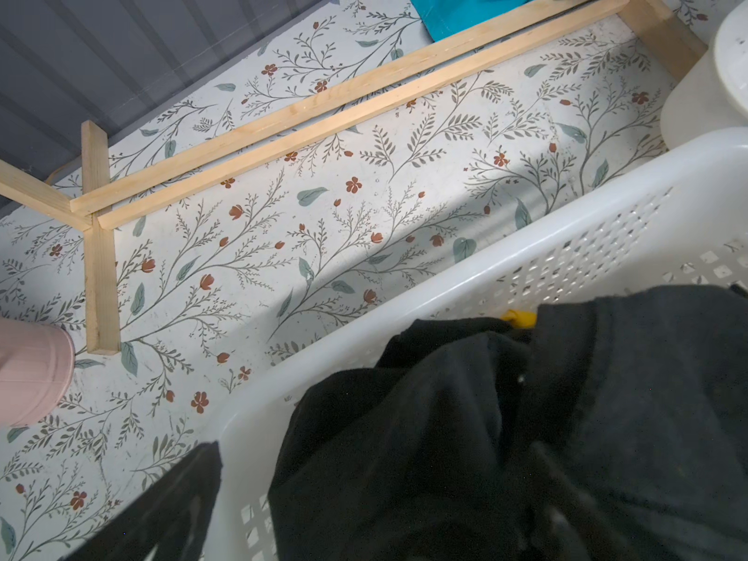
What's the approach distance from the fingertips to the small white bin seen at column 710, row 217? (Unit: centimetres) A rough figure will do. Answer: 12 cm from the fingertips.
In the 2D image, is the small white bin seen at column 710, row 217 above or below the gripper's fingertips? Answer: The small white bin seen at column 710, row 217 appears above the gripper's fingertips in the 2D image.
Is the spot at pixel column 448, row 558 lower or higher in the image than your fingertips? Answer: The spot at pixel column 448, row 558 is lower in the image.
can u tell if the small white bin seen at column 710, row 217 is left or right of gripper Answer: Pretty sure it's right.
